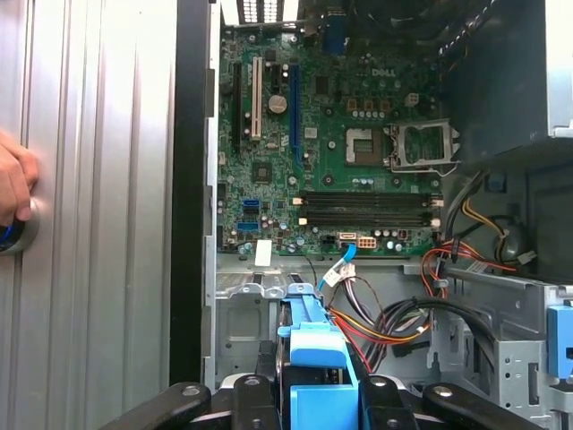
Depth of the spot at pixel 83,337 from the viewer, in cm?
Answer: 38.3 cm
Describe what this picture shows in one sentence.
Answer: A gripper with a blue plastic part between its black fingers is over an open computer case containing a green motherboard and loose cables, with a person's hand at the left edge.
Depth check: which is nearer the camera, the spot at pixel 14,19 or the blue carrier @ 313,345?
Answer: the blue carrier @ 313,345
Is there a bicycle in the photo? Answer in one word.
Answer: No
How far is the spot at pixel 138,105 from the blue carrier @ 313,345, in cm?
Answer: 36.6 cm
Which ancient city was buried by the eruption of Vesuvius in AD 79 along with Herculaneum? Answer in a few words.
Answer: Pompeii
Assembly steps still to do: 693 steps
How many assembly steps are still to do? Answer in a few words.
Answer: 693 steps
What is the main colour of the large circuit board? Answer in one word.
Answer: Green
